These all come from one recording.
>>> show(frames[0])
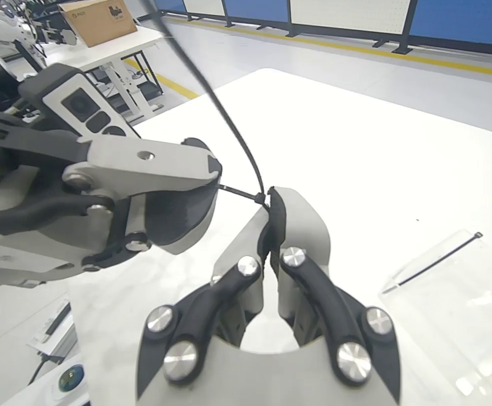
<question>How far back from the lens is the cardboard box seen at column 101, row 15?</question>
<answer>1.35 meters</answer>
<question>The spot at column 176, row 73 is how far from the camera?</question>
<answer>2.55 meters</answer>
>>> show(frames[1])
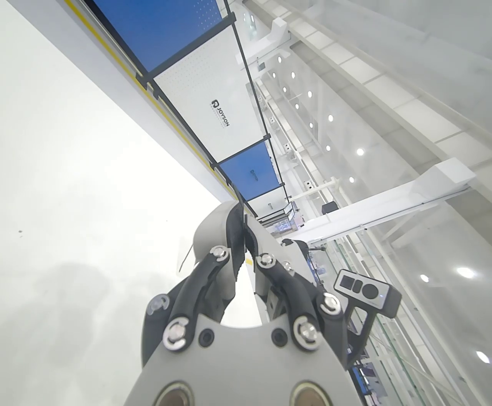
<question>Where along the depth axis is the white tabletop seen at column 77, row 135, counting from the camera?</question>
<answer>0.23 meters</answer>
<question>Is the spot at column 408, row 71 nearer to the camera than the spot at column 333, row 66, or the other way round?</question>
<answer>the spot at column 408, row 71</answer>
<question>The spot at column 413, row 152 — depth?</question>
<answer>3.20 meters</answer>
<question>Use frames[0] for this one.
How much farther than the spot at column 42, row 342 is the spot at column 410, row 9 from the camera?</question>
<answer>0.59 meters</answer>
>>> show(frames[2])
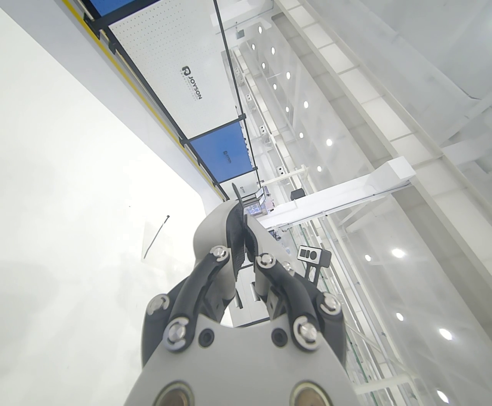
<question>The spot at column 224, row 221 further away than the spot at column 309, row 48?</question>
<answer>no</answer>
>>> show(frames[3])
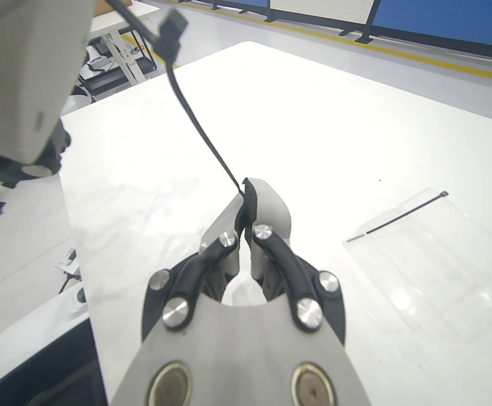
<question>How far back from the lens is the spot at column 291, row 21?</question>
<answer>2.07 meters</answer>
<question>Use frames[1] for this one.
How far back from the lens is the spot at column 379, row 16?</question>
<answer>3.36 meters</answer>
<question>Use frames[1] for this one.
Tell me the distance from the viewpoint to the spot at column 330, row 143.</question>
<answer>4.73 meters</answer>
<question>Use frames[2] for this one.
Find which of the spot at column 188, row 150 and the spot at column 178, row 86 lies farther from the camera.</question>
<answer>the spot at column 188, row 150</answer>
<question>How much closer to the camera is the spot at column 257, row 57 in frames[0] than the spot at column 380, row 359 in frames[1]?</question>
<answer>1.75 meters</answer>
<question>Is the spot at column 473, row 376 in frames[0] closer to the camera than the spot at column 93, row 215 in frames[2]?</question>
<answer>yes</answer>
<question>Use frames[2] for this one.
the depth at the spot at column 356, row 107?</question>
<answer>3.48 meters</answer>
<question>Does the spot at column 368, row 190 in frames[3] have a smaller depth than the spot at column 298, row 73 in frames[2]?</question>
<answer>yes</answer>
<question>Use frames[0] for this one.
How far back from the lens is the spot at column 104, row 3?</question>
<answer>1.34 meters</answer>
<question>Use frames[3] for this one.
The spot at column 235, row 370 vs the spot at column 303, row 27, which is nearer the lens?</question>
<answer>the spot at column 235, row 370</answer>
